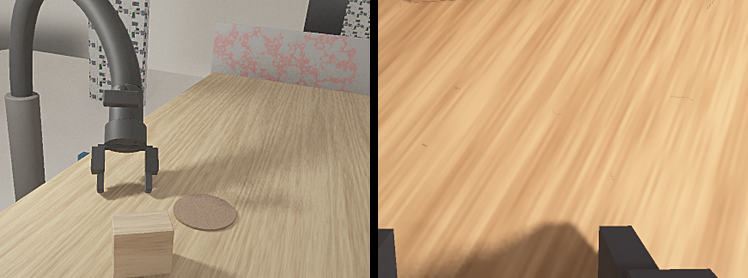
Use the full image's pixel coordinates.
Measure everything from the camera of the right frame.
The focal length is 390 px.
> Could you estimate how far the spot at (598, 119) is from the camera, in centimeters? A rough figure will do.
18
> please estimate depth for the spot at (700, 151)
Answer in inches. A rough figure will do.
7
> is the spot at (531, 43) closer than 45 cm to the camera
yes
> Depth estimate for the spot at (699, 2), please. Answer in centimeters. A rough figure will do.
23
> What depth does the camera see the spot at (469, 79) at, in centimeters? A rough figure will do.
18
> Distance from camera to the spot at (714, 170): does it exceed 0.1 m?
yes
